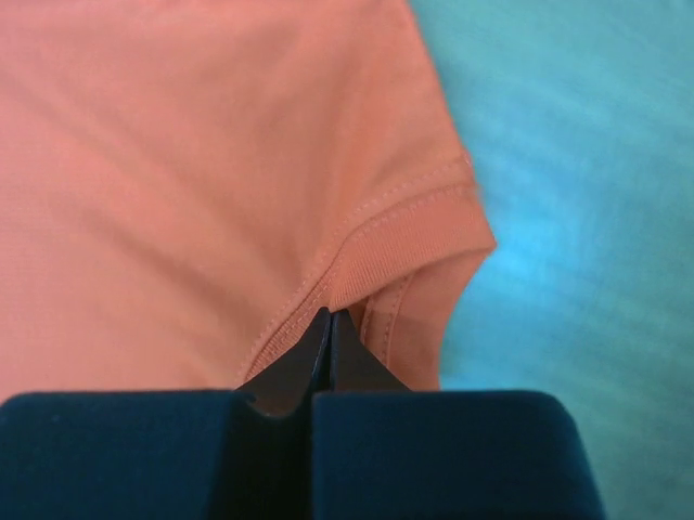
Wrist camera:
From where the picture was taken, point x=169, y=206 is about 14.8 cm away.
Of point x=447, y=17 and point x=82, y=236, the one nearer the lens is point x=447, y=17.
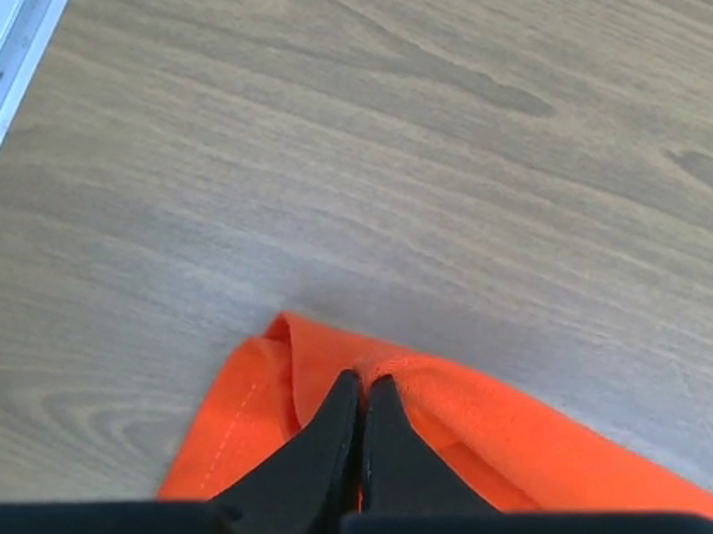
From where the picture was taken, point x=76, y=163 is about 24.0 cm away.
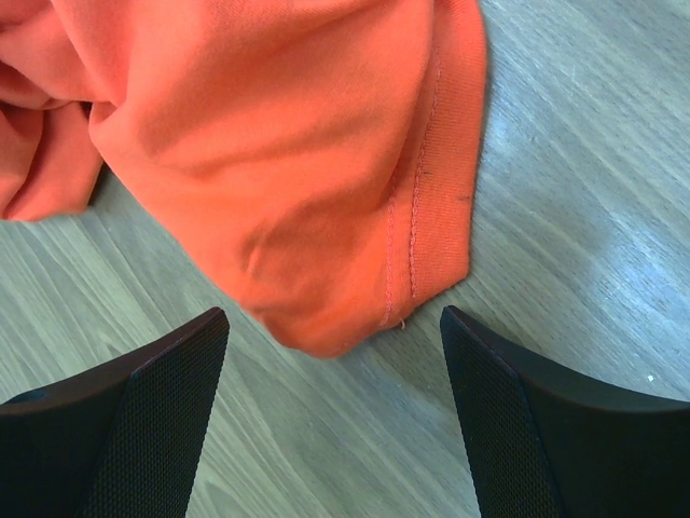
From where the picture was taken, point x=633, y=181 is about 12.7 cm away.
